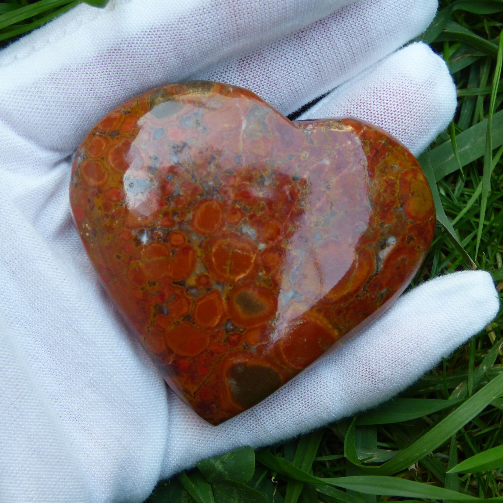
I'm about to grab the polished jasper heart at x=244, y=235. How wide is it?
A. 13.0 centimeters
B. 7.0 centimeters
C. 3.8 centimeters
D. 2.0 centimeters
B
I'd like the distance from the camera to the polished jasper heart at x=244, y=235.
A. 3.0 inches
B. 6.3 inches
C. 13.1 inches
B
